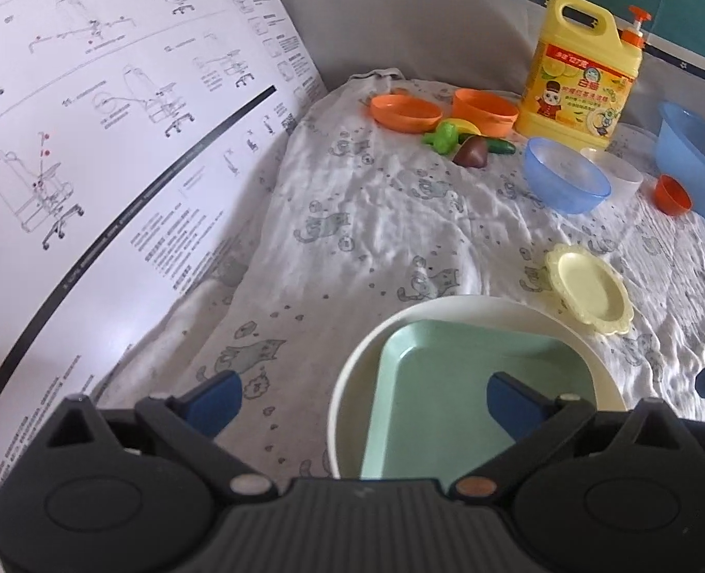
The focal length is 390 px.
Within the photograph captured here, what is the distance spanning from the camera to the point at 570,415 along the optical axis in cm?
8.2

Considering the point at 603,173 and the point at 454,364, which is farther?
the point at 603,173

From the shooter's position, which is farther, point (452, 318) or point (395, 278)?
point (395, 278)

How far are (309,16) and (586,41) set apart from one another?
0.463m

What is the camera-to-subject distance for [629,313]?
0.271 meters

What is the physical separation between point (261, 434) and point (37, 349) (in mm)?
159

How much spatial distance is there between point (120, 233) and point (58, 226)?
52 mm

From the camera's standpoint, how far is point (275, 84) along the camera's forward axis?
46.0 centimetres

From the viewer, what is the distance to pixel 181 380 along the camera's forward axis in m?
0.229

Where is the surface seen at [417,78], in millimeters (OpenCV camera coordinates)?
(113, -364, 595)

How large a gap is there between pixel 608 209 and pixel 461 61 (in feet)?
1.182

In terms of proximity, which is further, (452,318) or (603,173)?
(603,173)

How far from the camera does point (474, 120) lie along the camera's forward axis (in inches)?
17.60

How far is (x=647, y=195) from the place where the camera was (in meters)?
0.419

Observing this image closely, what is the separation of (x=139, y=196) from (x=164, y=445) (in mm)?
252

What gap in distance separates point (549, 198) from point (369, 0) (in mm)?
465

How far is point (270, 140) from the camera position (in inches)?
16.62

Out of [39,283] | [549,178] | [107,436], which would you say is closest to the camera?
[107,436]

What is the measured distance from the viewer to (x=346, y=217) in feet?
1.093

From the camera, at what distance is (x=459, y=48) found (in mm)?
540

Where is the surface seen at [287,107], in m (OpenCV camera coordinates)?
(-0.089, -0.241, 0.473)

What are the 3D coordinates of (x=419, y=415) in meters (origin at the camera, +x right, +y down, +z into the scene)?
(0.038, 0.075, 0.211)

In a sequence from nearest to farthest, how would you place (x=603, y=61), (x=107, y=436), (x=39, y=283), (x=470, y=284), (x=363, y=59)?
(x=107, y=436) < (x=39, y=283) < (x=470, y=284) < (x=603, y=61) < (x=363, y=59)
